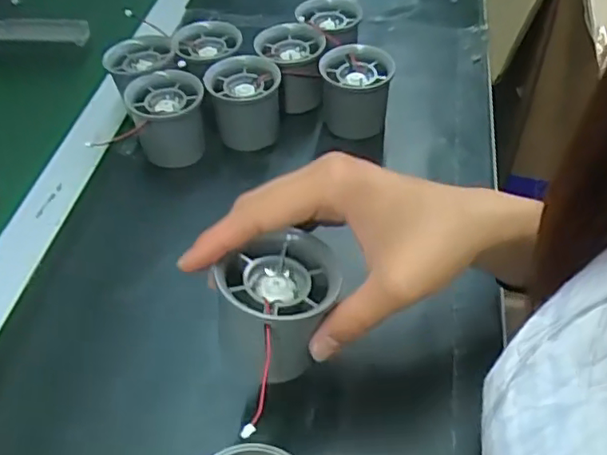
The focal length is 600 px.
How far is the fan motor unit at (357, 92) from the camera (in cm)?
46.1
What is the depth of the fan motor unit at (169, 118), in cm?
44.2
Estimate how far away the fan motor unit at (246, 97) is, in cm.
45.3
